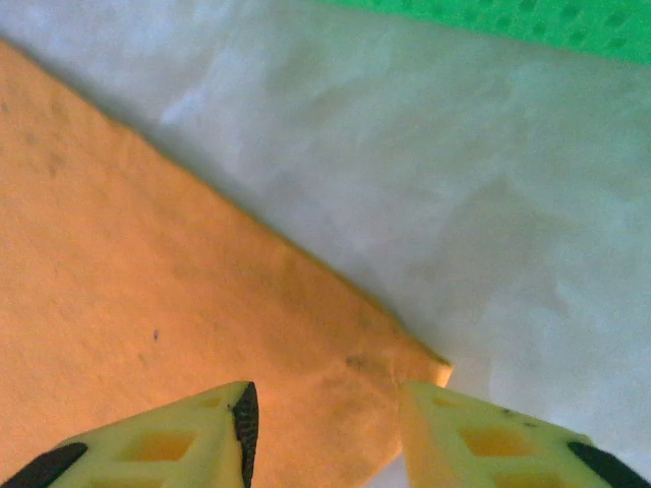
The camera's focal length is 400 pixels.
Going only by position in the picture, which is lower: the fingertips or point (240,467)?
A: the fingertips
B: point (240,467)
B
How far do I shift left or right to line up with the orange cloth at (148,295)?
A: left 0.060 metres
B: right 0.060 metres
A
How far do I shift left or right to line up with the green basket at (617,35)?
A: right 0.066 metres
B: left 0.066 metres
A
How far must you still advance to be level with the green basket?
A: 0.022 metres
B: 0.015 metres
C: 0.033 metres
C
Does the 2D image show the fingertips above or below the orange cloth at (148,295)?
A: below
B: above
A
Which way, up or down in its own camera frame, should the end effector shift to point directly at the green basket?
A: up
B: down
A
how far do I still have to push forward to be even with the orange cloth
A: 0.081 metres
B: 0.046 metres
B
